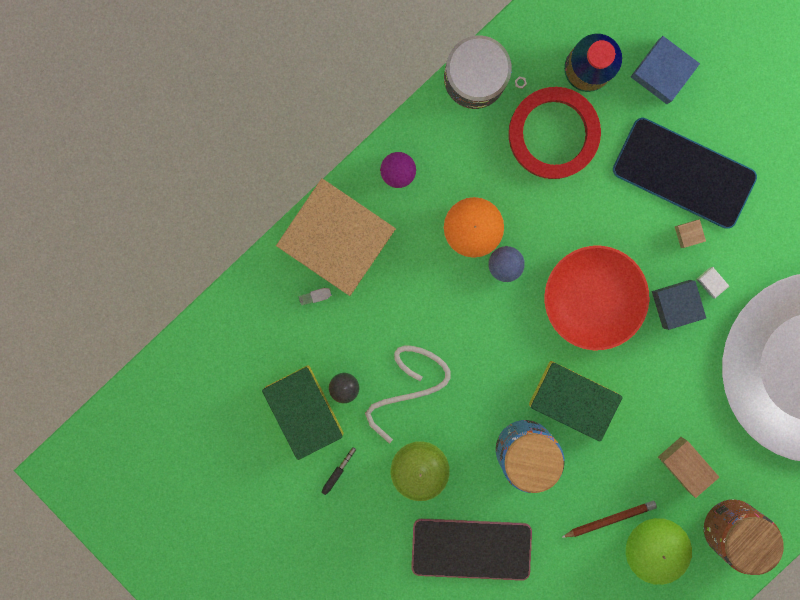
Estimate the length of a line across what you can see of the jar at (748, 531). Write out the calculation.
Actual size: about 6.9 cm
Edge pixels: (722, 558), (765, 516)
Apparent size = sqrt((765 - 722)^2 + (558 - 516)^2) = 60 px
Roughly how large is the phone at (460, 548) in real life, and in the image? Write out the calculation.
Actual size: about 14.1 cm
Edge pixels: (412, 546), (530, 552)
Apparent size = sqrt((530 - 412)^2 + (552 - 546)^2) = 118 px
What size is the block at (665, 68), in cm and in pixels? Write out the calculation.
Actual size: about 6.0 cm
Edge pixels: (649, 91), (680, 49)
Apparent size = sqrt((680 - 649)^2 + (91 - 49)^2) = 52 px
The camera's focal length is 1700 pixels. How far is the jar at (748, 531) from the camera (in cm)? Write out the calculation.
Depth = focal length * actual size / apparent size = 1700 * 6.9 / 60 = 195.5 cm
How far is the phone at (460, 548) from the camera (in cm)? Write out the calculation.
Depth = focal length * actual size / apparent size = 1700 * 14.1 / 118 = 203.1 cm
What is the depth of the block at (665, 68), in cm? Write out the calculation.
Depth = focal length * actual size / apparent size = 1700 * 6.0 / 52 = 196.2 cm
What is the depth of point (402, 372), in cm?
203.9
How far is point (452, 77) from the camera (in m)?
1.92
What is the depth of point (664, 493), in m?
2.04
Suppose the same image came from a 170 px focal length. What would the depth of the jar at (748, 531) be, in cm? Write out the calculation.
Depth = focal length * actual size / apparent size = 170 * 6.9 / 60 = 19.6 cm
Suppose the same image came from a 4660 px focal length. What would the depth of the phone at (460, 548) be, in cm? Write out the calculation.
Depth = focal length * actual size / apparent size = 4660 * 14.1 / 118 = 556.8 cm
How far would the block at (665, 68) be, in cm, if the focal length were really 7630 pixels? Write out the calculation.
Depth = focal length * actual size / apparent size = 7630 * 6.0 / 52 = 880.4 cm
